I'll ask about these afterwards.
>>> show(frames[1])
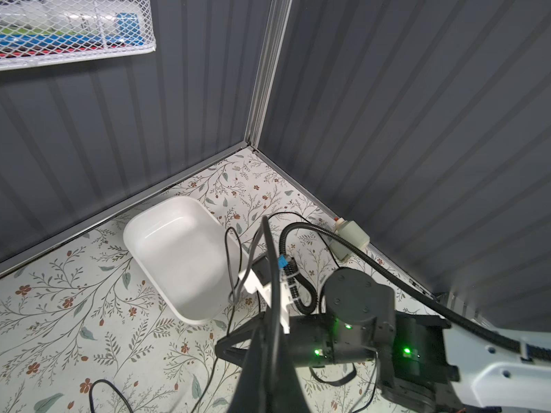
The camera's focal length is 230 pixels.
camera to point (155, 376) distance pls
Maybe 367 mm.
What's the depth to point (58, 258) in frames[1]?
Its depth is about 422 mm.
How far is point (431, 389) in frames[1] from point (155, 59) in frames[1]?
I'd say 594 mm.
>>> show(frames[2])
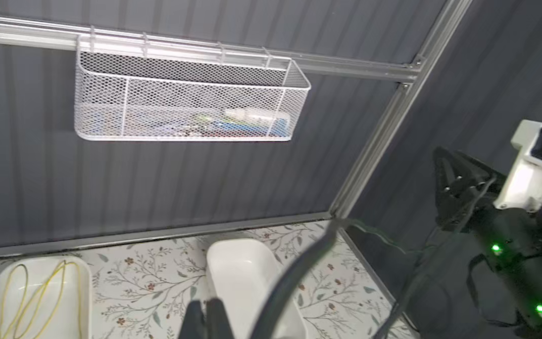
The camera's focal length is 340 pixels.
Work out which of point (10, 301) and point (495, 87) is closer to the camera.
Point (10, 301) is in front.
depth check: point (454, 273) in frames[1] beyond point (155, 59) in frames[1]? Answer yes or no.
Yes.
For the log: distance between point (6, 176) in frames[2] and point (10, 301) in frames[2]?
They're about 214 mm apart.
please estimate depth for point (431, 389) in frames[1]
It's roughly 242 mm from the lens.
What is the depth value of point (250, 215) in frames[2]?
997 mm.
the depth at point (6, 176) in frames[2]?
I'd estimate 572 mm.
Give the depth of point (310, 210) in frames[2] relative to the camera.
Approximately 1117 mm.
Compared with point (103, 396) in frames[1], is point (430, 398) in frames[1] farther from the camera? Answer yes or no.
No.
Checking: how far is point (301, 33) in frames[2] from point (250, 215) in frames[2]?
Around 505 mm, point to point.
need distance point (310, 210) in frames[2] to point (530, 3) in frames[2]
Looks like 680 mm.
